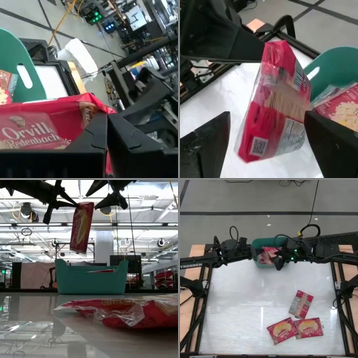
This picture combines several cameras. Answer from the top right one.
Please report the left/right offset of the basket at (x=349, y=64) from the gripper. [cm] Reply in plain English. Roughly 20.3 centimetres to the right.
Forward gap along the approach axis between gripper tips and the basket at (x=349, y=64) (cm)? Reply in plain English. 24.8 centimetres or so.
